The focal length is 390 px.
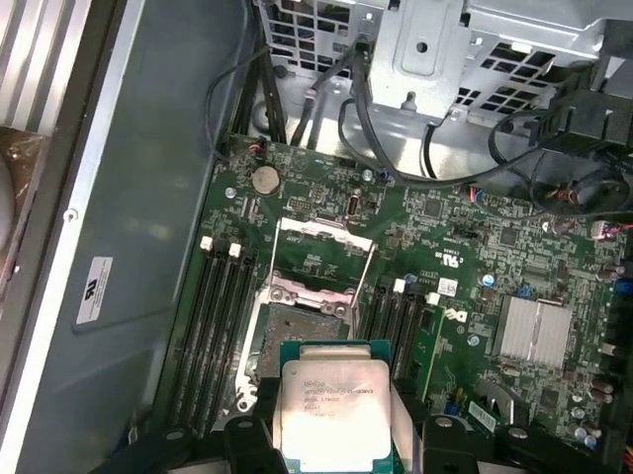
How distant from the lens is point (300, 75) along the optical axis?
31.0cm

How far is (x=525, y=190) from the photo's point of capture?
29.6 centimetres

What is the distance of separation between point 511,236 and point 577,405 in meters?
0.13

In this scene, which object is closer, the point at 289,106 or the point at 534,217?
the point at 534,217

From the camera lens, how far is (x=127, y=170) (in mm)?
171

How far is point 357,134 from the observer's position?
30.3cm

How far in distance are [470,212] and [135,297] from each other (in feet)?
0.75

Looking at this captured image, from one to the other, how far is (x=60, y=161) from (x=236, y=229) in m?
0.15

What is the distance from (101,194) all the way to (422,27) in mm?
181

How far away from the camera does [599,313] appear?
0.28 m

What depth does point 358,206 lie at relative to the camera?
285 mm

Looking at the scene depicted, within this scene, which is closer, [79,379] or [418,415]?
[418,415]

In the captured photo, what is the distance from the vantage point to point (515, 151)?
0.989 ft

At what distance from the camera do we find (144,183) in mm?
195

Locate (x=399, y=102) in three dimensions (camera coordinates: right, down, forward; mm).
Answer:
(45, -74, 207)

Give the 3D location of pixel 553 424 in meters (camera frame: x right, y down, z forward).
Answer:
(0.169, 0.129, 0.274)

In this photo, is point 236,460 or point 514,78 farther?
point 514,78

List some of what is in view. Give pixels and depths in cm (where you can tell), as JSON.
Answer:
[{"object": "cpu cover", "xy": [326, 230]}, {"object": "silver-topped cpu", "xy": [331, 409], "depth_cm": 15.4}]
